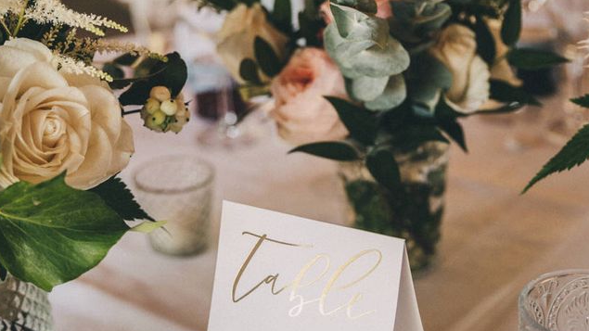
Input: depth from camera for the clear glass vase seen at column 403, row 202
Output: 84.2 cm
Input: please estimate depth for the cream rose seen at column 49, row 118
Output: 61.4 cm
Input: Would you say the spot at column 565, row 217 or the spot at column 241, row 250 is farther from the camera?
Output: the spot at column 565, row 217
Input: Say the depth of the spot at column 281, row 106.
Output: 80.5 cm
Input: How far does the camera sit from the spot at column 534, row 154?
Output: 106.8 cm
Input: Can you estimate how far the cream rose seen at column 49, row 118 is from the clear glass vase seen at column 403, row 202?
Output: 31.5 cm
